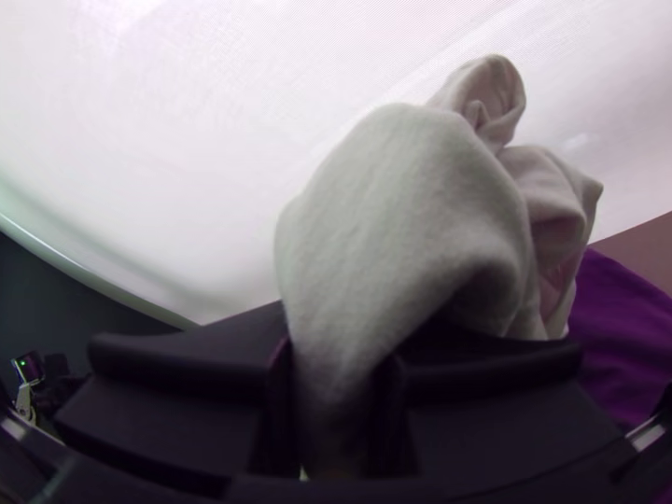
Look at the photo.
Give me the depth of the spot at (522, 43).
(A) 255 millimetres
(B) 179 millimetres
B
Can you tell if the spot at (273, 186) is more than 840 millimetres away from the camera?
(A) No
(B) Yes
A
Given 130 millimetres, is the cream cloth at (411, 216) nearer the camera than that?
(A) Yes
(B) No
A
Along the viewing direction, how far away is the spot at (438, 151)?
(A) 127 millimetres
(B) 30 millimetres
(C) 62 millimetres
C
